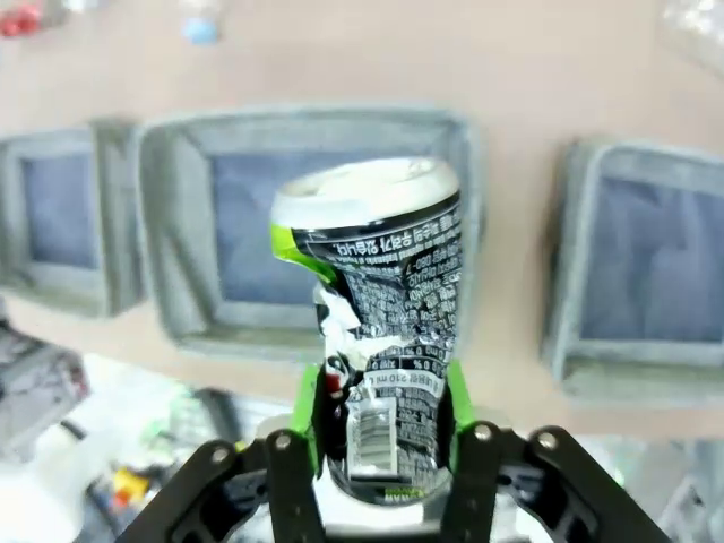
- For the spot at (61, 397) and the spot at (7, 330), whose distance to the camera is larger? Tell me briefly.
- It would be the spot at (61, 397).
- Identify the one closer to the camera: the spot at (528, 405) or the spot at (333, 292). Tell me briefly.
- the spot at (333, 292)
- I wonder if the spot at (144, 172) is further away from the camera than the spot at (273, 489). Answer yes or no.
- Yes.
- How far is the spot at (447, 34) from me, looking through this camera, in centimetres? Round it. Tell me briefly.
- It's 32 centimeters away.
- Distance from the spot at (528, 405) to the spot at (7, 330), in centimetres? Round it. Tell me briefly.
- Close to 209 centimeters.
